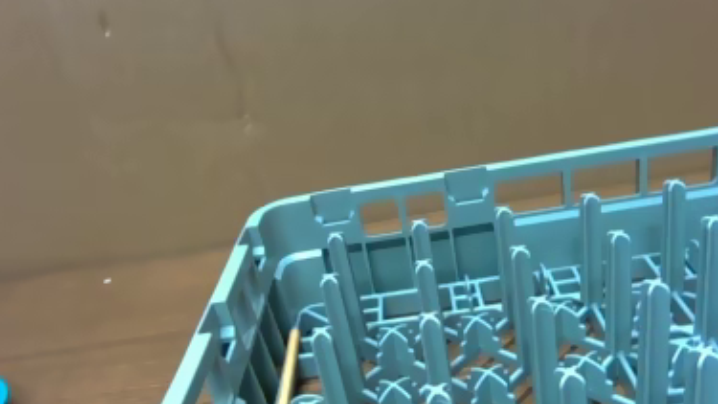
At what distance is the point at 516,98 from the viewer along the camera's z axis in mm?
591

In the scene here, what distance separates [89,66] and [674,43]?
540 millimetres

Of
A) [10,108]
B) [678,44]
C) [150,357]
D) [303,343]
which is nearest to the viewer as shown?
[303,343]

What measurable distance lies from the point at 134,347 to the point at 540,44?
439 mm

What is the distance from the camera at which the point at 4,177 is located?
2.107 ft

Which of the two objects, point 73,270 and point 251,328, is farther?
point 73,270

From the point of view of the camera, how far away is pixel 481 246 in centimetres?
44.6

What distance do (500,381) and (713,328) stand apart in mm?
132

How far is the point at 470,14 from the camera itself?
56.2 cm

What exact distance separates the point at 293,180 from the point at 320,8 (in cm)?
16.7

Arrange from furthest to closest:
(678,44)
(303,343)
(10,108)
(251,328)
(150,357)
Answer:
(10,108) > (678,44) > (150,357) > (303,343) > (251,328)

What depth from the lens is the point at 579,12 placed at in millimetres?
558

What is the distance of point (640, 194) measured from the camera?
1.401ft

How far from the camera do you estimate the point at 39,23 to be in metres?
0.578

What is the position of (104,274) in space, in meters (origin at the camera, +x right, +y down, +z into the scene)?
(-0.264, 0.076, 0.650)

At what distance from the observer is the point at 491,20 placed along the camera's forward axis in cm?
56.3

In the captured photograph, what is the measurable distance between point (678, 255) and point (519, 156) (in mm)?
229

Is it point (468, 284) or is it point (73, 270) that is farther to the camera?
point (73, 270)

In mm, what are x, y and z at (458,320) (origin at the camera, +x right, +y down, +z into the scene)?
(69, 82, 423)

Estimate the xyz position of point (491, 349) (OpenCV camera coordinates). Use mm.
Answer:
(84, 93, 385)

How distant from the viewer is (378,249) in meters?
0.452

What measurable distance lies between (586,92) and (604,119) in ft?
0.108

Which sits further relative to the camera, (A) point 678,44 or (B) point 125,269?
(B) point 125,269
